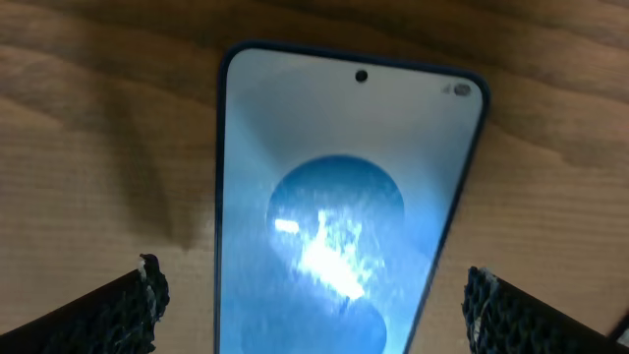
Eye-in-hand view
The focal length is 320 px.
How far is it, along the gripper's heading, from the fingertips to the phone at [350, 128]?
I'd say 2.4 cm.

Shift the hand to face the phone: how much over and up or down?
Go 1.1 cm right and 4.2 cm up.

